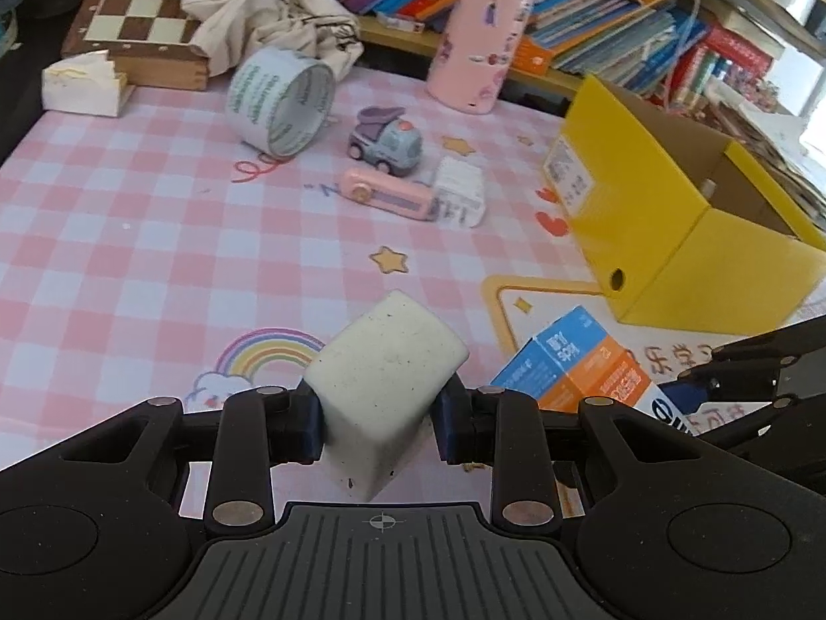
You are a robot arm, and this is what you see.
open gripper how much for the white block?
Roughly 3.0 centimeters.
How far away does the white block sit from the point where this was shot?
Roughly 11.5 centimeters.
